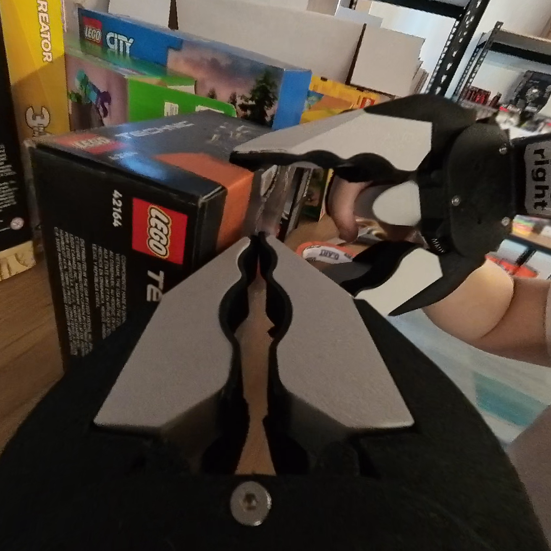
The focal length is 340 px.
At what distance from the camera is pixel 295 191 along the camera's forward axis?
0.441 metres

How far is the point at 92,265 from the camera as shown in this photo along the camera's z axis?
130 mm

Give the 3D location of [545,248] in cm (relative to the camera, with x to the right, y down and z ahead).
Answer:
(196.2, -19.5, 254.9)

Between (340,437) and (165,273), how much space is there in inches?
3.26

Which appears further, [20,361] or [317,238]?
[317,238]

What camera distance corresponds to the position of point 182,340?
83mm

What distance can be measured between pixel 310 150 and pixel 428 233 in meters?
0.089

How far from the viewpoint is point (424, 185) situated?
0.187m

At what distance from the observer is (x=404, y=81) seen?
1.795 ft

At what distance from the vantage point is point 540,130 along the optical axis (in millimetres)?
2397

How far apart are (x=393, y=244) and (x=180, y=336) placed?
0.146 meters

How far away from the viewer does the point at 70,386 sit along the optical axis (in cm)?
7.1

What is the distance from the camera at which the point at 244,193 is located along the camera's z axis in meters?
0.134

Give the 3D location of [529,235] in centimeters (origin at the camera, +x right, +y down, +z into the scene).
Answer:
(191.3, -30.4, 263.9)

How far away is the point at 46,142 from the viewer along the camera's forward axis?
0.112 meters

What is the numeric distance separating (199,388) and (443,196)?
0.167m

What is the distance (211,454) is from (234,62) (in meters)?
0.335

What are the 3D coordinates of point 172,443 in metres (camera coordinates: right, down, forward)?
(-0.020, 0.032, 0.065)

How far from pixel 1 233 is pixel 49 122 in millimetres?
108
